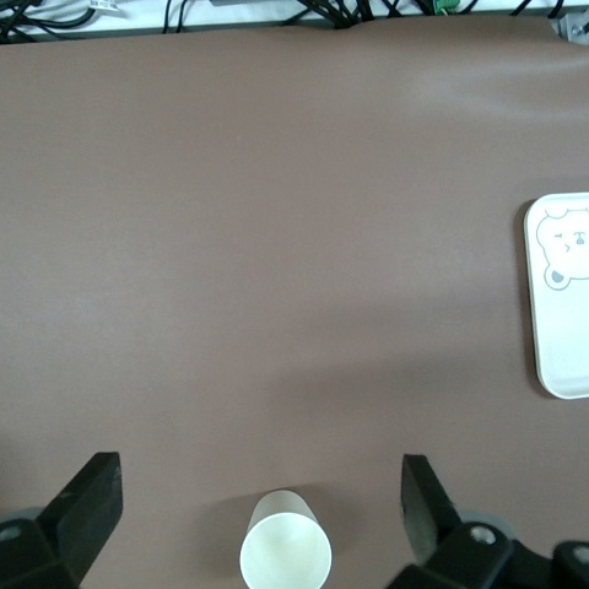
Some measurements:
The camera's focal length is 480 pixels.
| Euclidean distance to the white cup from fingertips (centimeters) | 28.2 |
